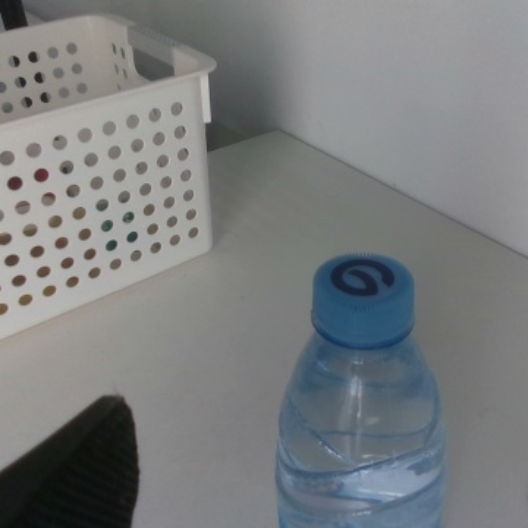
1. How far does the white perforated plastic basket near (12,176) sit from the gripper fingertips?
A: 32.8 cm
B: 61.8 cm
A: 32.8 cm
